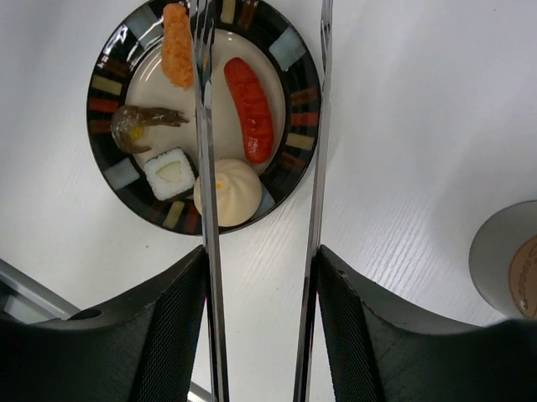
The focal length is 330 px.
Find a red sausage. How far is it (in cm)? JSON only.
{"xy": [249, 109], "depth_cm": 27.9}
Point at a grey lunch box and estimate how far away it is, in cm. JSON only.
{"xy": [504, 260], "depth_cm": 23.2}
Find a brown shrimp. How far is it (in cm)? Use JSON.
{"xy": [138, 126], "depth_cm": 31.2}
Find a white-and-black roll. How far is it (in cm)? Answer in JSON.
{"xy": [170, 174], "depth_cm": 29.4}
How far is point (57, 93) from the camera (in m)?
0.347
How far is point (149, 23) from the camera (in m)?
0.301
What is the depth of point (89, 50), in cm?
33.6
